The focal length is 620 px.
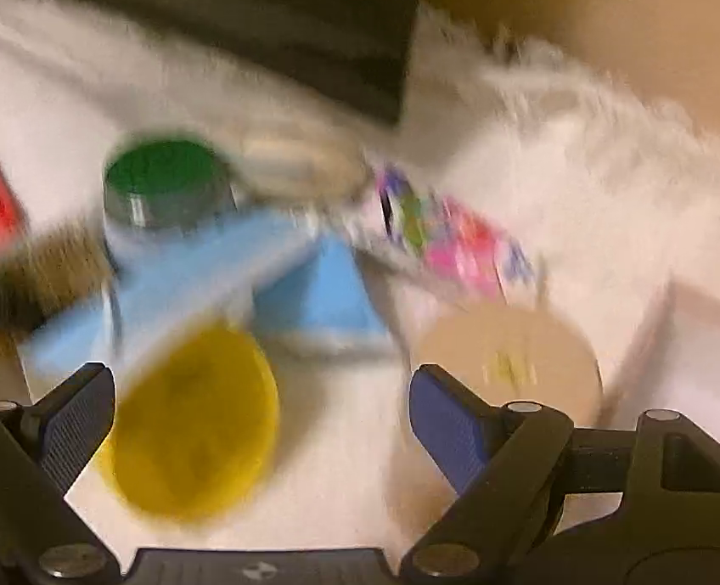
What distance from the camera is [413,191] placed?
0.36m

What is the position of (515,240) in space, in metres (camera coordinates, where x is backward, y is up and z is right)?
(-0.372, 0.029, 0.094)

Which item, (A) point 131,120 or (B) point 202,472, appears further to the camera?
(A) point 131,120

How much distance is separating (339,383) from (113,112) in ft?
0.89

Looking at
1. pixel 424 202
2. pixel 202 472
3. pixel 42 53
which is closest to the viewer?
pixel 202 472

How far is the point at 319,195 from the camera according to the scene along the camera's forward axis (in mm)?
359

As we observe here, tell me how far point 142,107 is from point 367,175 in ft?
0.60

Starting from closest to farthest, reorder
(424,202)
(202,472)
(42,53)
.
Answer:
1. (202,472)
2. (424,202)
3. (42,53)

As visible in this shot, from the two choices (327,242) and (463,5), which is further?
(463,5)

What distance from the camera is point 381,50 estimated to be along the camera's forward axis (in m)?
0.31

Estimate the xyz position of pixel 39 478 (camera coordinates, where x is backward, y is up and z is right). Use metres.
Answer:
(-0.069, -0.024, -0.039)

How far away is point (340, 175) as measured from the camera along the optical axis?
1.201 ft

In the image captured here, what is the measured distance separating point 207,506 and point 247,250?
0.392 feet

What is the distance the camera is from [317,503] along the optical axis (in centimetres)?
27.7

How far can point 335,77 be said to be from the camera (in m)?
0.34

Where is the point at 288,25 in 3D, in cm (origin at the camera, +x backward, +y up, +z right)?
(-34.3, 15.4, -3.9)

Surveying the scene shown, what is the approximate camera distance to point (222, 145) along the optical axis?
349mm

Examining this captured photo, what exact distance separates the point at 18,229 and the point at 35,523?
1.067 ft

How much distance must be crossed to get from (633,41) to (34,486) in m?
0.40

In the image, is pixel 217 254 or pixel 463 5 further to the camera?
pixel 463 5

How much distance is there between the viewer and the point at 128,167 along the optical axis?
0.32 meters

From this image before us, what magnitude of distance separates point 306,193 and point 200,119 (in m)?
0.12

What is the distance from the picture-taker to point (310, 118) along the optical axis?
0.40 m
